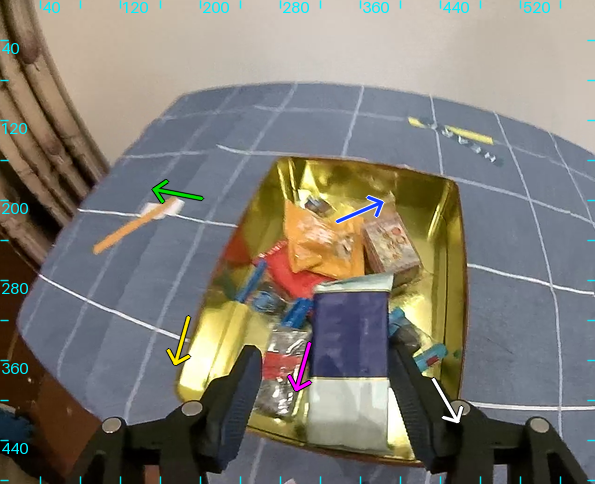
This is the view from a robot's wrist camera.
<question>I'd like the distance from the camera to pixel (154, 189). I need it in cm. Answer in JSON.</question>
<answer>{"answer_cm": 36.2}</answer>
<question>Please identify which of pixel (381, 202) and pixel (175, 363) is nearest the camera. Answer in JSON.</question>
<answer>{"answer": "pixel (175, 363)"}</answer>
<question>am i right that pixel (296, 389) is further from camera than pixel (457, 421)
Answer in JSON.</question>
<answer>{"answer": true}</answer>
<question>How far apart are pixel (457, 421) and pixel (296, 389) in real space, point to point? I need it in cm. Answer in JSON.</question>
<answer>{"answer_cm": 12.2}</answer>
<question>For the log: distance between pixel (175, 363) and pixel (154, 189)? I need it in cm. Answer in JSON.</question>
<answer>{"answer_cm": 24.7}</answer>
